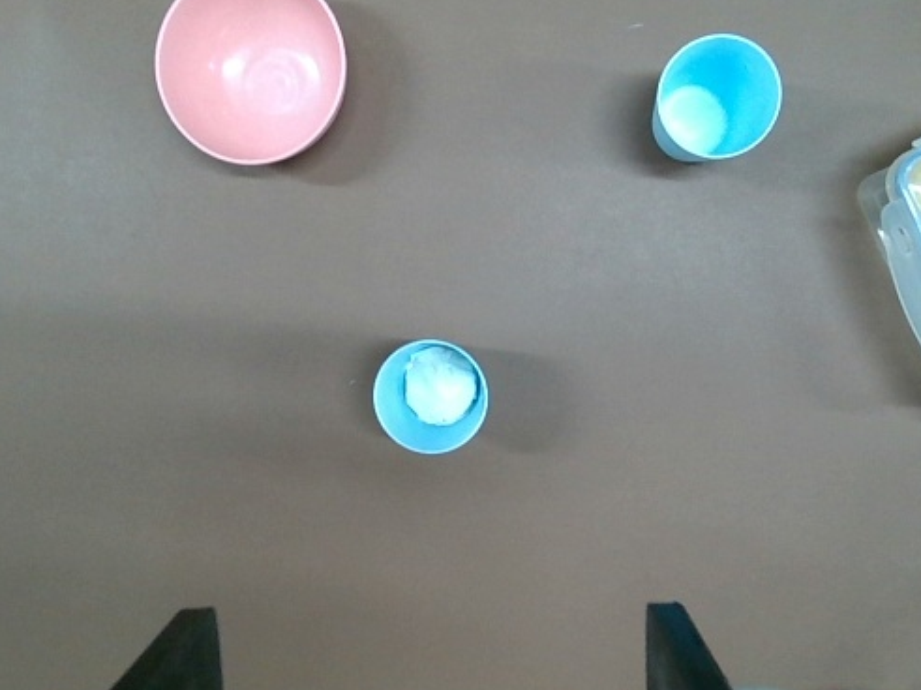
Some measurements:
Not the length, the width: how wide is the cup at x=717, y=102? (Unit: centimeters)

8.8 cm

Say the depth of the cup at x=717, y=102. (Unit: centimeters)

52.6 cm

